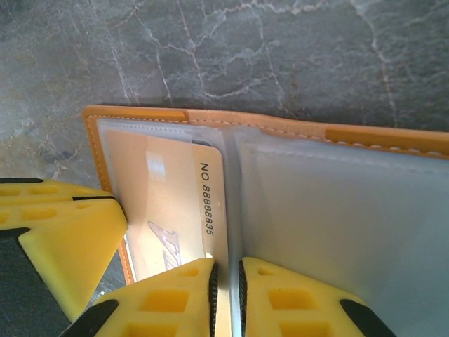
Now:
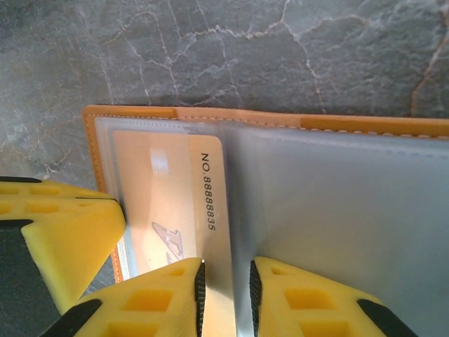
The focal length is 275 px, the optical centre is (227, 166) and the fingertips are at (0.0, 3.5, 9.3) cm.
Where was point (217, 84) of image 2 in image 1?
[251, 72]
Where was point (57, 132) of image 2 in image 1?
[66, 126]
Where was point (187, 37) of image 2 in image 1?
[215, 15]
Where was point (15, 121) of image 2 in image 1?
[22, 114]
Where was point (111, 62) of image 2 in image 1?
[123, 48]
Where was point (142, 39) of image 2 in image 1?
[159, 20]
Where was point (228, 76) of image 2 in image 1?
[266, 62]
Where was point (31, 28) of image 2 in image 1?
[32, 11]
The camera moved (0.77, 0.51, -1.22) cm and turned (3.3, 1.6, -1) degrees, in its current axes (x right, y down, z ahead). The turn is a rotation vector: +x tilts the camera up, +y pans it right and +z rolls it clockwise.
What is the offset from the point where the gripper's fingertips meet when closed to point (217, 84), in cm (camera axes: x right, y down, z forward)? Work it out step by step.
Match in image 1: (251, 72)
Lens distortion: small
Corrected for the turn = (251, 72) rotated by (-3.3, -1.6, 1) degrees = (244, 90)
Parallax in x = 244 - 217 = 27 px
Pixels from centre = 244 - 227 = 17 px
Depth = (focal length * move right - pixels from centre * move ahead) / parallax = (275 * 0.77 - 17 * (-1.22)) / 27 = (211.75 - (-20.74)) / 27 = 232.49 / 27 = 8.6 cm
Right of the camera = (x - centre x) * depth / focal length = (217 - 227) * 8.6 / 275 = -0.3 cm
Down from the camera = (y - centre y) * depth / focal length = (84 - 166) * 8.6 / 275 = -2.6 cm
Offset = (right, down, depth) - fingertips = (-0.3, -2.6, 8.6) - (0.0, 3.5, 9.3) = (-0.3, -6.1, -0.7) cm
If I closed now, would that point be between the fingertips? no
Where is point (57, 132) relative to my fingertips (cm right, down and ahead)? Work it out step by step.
Match in image 1: (66, 126)
Lens distortion: small
Corrected for the turn = (66, 126) rotated by (-3.3, -1.6, 1) degrees = (57, 139)
Parallax in y = 139 - 132 = 7 px, too small to triangulate
Depth ≈ 14.5 cm
Right of the camera = (x - centre x) * depth / focal length = (57 - 227) * 14.5 / 275 = -9.0 cm
Down from the camera = (y - centre y) * depth / focal length = (132 - 166) * 14.5 / 275 = -1.8 cm
Offset = (right, down, depth) - fingertips = (-9.0, -1.8, 14.5) - (0.0, 3.5, 9.3) = (-9.0, -5.3, 5.2) cm
If I closed now, would that point be between the fingertips? no
